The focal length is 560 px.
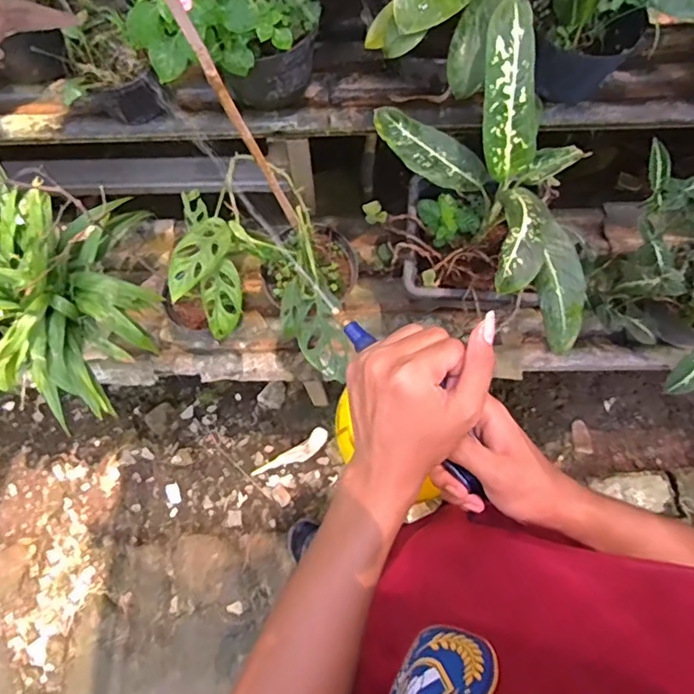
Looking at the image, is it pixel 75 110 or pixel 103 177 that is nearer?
pixel 75 110

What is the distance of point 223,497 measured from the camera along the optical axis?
1.530m

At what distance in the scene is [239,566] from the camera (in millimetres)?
1446

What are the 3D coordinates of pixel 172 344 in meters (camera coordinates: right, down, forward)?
(-0.351, -0.010, 1.138)

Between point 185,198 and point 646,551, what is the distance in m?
0.829

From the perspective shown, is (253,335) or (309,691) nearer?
(309,691)

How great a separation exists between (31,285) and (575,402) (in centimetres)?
134.3

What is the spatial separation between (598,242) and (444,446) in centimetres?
99.0

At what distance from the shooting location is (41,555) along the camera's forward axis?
149.1 cm

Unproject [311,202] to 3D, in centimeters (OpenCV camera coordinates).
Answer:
(-7.5, -30.6, 115.4)

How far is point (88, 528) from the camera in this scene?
4.954 feet

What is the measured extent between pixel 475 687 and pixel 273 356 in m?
0.857

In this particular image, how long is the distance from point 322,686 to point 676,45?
1.141m

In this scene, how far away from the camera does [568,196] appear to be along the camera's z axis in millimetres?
1778

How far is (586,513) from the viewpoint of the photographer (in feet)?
1.290

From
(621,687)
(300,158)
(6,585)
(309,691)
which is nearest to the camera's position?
(621,687)

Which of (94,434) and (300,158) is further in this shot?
(94,434)

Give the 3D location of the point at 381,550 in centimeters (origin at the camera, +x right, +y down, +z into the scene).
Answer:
(2.0, 11.9, 35.1)

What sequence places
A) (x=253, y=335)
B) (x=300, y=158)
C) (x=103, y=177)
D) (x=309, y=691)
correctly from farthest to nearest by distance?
1. (x=103, y=177)
2. (x=253, y=335)
3. (x=300, y=158)
4. (x=309, y=691)

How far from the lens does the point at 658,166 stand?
0.836 m

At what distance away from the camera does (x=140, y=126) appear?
92.9 centimetres

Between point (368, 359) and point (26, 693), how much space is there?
153.5cm

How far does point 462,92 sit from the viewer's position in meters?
0.726
